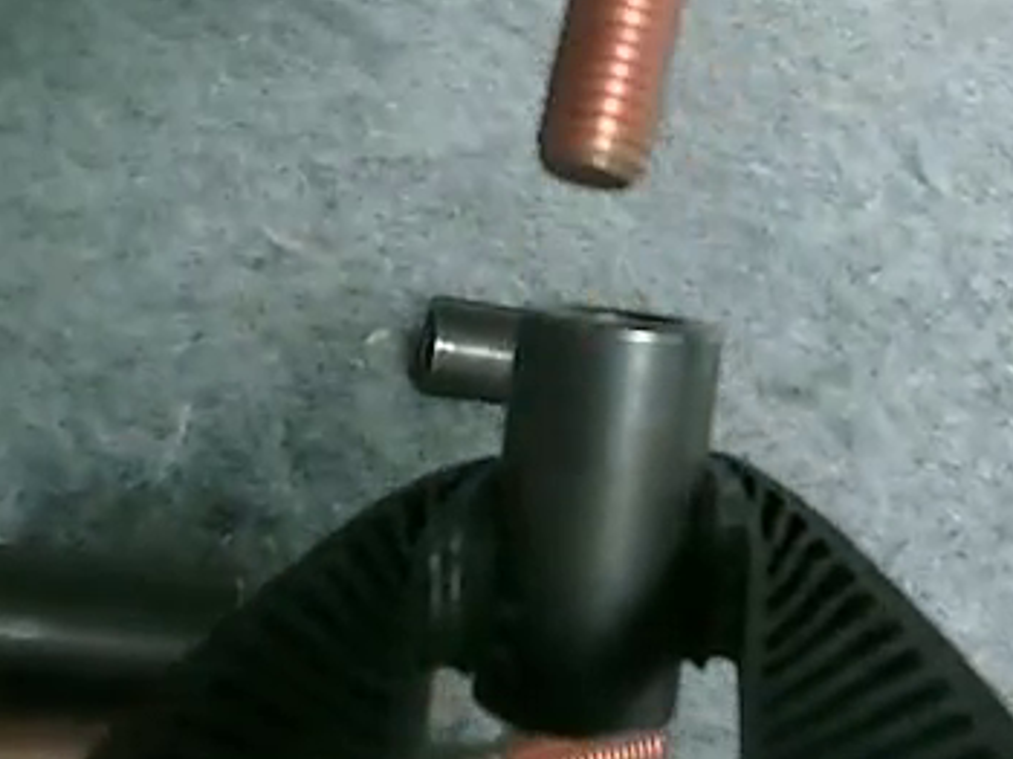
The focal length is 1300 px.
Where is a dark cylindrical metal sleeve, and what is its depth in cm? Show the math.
Pixel: (53, 618)
Opposite edges: (87, 684), (106, 561)
Apparent span = sqrt((106 - 87)**2 + (684 - 561)**2) = 124 px
Physical span ~ 1.5 cm
Depth = focal length * physical span / apparent span = 1300 * 1.5 / 124 = 15.7 cm
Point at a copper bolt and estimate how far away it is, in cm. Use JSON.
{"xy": [623, 4], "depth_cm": 11.7}
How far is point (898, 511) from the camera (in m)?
0.248
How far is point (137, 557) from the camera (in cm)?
18.3
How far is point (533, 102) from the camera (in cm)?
28.2
